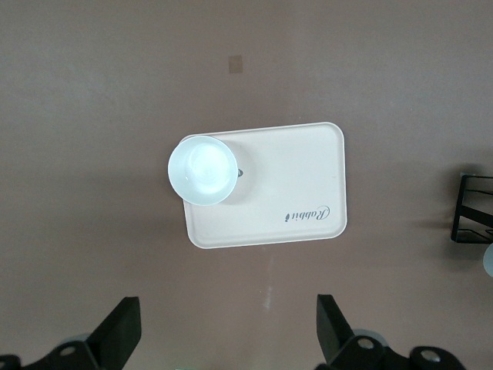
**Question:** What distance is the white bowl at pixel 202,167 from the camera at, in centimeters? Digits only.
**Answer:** 54.0

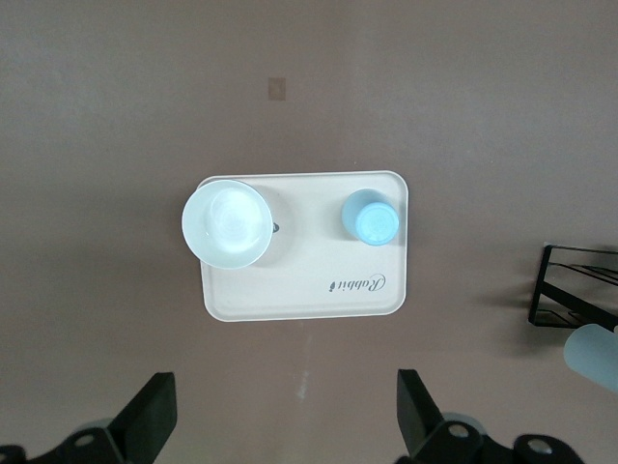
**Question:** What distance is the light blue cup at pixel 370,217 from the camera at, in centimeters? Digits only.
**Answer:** 45.2

